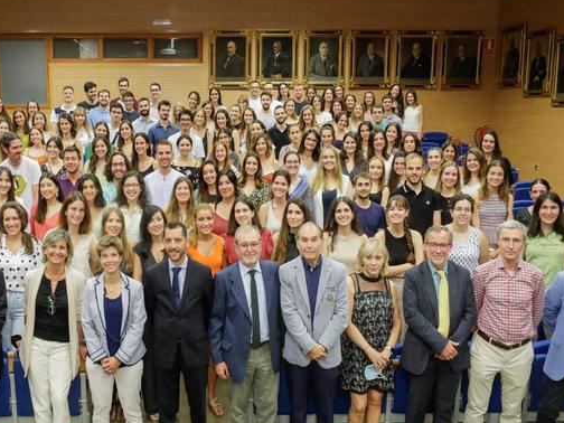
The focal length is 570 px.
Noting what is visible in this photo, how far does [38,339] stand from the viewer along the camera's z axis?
366cm

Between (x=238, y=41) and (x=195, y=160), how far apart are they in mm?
7996

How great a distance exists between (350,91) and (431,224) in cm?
923

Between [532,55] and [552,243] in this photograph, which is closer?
[552,243]

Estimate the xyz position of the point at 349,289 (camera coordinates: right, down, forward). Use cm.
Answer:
(45, 53, 401)

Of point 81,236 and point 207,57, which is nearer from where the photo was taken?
point 81,236

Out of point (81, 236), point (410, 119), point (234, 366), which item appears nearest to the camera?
point (234, 366)

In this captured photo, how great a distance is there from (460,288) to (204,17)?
37.4 ft

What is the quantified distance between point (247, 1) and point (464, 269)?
11.3 m

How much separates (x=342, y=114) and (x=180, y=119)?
8.35ft

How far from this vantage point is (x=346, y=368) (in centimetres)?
405

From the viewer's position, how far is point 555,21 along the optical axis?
40.5 feet

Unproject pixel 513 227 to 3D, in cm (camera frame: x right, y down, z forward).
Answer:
(150, 10, 398)

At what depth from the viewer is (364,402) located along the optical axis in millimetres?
4063

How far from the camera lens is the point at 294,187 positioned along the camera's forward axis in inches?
231

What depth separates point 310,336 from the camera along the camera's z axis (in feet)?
12.6

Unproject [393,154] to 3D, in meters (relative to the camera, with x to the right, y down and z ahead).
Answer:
(1.28, -0.67, 6.88)

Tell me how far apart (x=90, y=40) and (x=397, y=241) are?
11199 millimetres

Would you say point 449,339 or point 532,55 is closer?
point 449,339

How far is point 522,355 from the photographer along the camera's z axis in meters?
4.05

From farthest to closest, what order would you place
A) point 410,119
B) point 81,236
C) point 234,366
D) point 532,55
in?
point 532,55 → point 410,119 → point 81,236 → point 234,366

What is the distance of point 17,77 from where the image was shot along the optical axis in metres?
13.2

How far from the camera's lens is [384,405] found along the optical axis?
173 inches
